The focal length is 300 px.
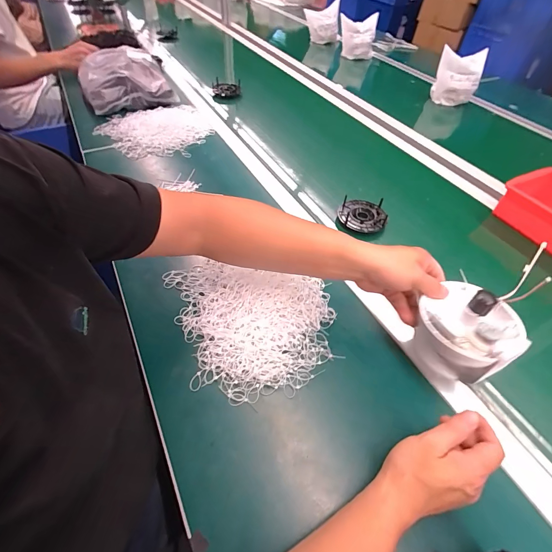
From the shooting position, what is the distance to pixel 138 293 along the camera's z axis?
48.7 cm

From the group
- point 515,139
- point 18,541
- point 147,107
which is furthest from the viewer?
point 515,139

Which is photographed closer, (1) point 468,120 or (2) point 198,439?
(2) point 198,439

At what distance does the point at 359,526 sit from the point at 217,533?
0.14m

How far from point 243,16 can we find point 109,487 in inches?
104.20

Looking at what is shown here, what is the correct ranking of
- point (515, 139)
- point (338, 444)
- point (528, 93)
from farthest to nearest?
point (528, 93), point (515, 139), point (338, 444)

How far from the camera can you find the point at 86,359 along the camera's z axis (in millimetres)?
300

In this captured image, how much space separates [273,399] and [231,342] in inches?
3.72

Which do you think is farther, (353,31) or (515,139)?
(353,31)

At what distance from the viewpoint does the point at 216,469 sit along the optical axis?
34.2 centimetres

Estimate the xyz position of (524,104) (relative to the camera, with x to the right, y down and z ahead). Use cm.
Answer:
(98.0, -67.3, 118.0)

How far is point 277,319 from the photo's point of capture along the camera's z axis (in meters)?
0.44

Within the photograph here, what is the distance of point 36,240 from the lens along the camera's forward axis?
0.23 metres

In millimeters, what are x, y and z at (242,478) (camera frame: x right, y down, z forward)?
(-38, 230, 339)

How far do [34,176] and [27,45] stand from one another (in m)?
1.43

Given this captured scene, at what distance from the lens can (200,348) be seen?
1.401 feet

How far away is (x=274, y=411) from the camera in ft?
1.26

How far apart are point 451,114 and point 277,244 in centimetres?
109.2

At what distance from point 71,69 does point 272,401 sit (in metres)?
1.21

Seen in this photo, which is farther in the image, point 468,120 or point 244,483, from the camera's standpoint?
point 468,120

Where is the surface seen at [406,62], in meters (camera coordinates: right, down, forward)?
(0.594, -0.971, 1.372)

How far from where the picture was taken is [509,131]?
3.506ft

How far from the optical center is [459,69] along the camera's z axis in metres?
1.04
